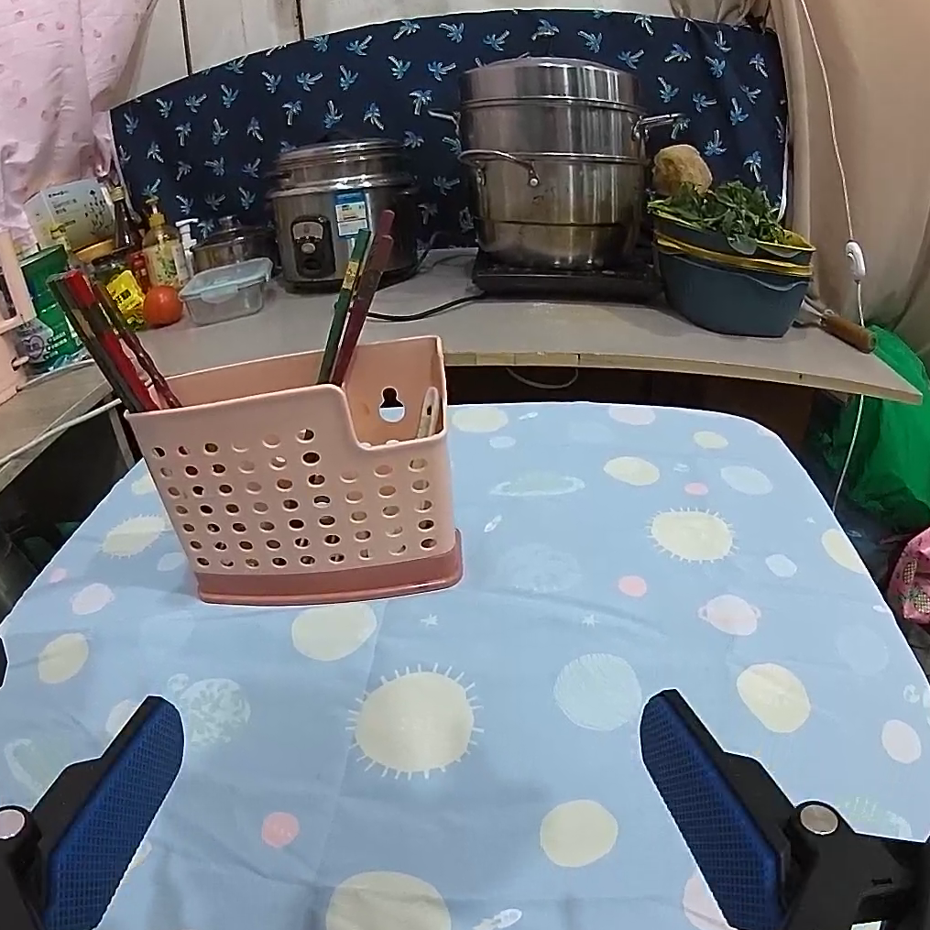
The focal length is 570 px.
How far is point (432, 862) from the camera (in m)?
0.224
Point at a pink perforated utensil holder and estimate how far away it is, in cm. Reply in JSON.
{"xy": [295, 488], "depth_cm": 31.7}
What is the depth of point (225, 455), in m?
0.305
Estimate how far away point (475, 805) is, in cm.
24.4
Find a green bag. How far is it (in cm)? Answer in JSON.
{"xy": [895, 476], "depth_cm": 63.4}
